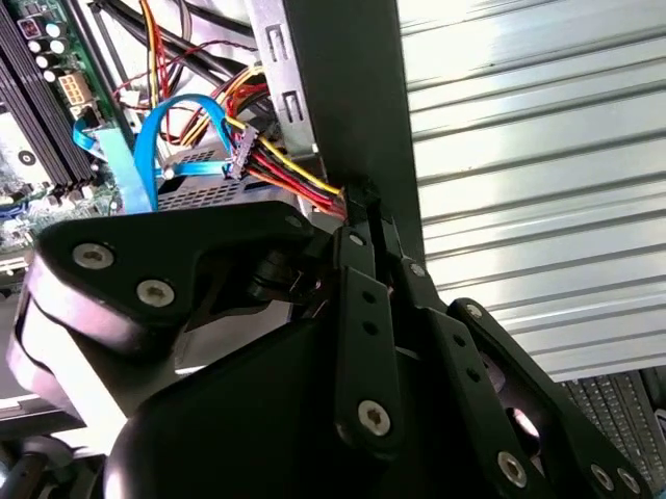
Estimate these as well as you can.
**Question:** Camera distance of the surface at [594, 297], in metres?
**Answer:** 0.429

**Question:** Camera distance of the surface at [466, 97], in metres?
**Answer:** 0.318

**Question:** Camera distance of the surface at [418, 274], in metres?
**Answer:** 0.126

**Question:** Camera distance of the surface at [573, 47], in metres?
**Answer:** 0.300

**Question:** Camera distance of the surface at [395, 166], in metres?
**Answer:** 0.163

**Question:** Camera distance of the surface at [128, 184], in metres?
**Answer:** 0.128

